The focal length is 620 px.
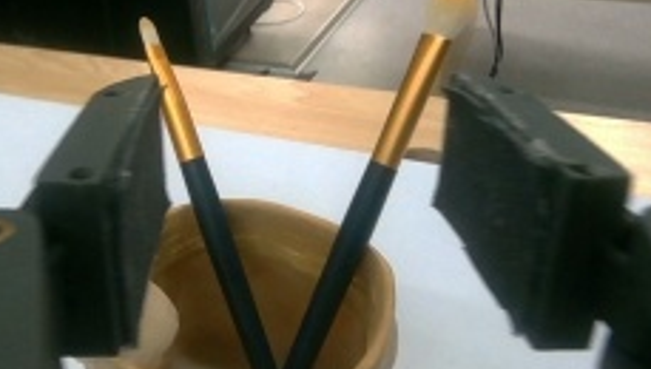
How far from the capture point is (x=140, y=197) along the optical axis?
0.285ft

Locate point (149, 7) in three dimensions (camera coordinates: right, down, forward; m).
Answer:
(-0.418, -0.421, 1.408)

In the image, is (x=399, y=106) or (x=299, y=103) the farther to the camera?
(x=299, y=103)

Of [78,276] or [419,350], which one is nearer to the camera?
[78,276]

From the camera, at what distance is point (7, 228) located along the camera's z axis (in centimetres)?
7.0

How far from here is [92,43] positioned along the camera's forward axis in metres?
1.374

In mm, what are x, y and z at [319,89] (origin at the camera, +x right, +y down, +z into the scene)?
(-5, -65, 422)

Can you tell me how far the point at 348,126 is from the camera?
15.08 inches

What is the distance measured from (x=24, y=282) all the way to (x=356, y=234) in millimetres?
104

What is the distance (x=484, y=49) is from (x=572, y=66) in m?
0.265

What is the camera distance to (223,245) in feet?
0.548

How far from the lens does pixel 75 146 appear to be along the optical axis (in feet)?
0.270

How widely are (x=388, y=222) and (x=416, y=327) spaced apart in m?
0.059

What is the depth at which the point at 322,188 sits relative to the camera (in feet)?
1.000

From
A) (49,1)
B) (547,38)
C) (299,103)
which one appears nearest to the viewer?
(299,103)

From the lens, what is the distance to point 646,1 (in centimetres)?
134.8

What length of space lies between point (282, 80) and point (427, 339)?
0.246m

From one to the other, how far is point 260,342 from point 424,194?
0.154 meters

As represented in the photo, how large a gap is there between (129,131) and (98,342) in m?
0.029

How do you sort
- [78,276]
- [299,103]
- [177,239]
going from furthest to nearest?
1. [299,103]
2. [177,239]
3. [78,276]

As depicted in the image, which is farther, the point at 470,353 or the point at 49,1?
the point at 49,1

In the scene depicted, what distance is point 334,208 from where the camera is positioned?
291 mm

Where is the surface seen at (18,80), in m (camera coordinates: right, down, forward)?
(-0.233, -0.078, 0.444)
